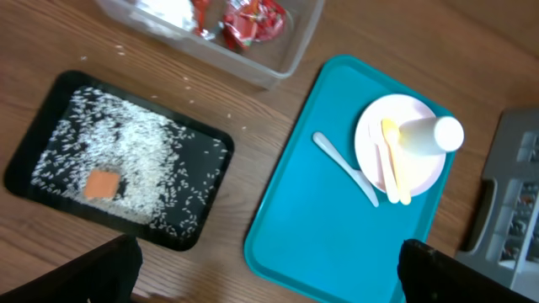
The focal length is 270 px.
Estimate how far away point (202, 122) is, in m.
0.448
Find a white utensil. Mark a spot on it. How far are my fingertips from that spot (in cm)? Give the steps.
Where the fingertips would meet: pixel (267, 248), depth ≈ 9.5 cm
White utensil: pixel (321, 140), depth ≈ 47.3 cm
Ahead = object depth − fingertip depth = 47.3 − 9.5 = 37.8 cm
Right of the fingertips ≈ 8.8 cm
Down from the fingertips ≈ -5.4 cm
Distance = √(ahead² + right² + down²) = √(37.8² + 8.8² + (-5.4)²) = 39.2 cm
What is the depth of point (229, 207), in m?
0.446
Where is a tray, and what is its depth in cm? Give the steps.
Position in the image: (51, 163)
Edge pixels: (31, 126), (212, 202)
Apparent size = √((212 − 31)² + (202 − 126)²) = 196 px
Physical size ≈ 27.1 cm
Distance from the camera = focal length × physical size ÷ apparent size = 270 × 27.1 ÷ 196 = 37.3 cm
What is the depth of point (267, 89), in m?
0.475
